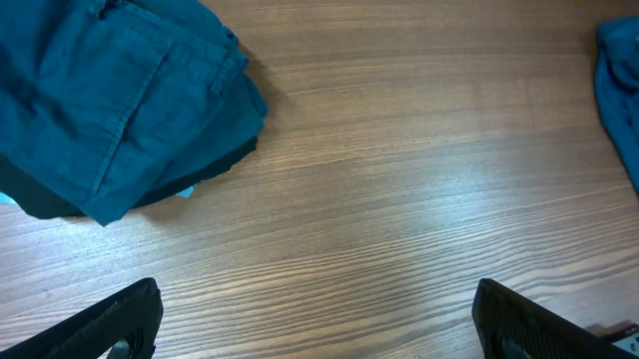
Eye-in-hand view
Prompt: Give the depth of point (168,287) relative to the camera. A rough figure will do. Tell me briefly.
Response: The camera sees point (168,287) at a depth of 0.39m.

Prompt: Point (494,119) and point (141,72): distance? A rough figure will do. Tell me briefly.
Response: The Euclidean distance from point (494,119) to point (141,72) measures 0.51m.

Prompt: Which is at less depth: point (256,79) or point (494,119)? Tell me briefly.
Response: Between point (256,79) and point (494,119), the one closer to the camera is point (256,79).

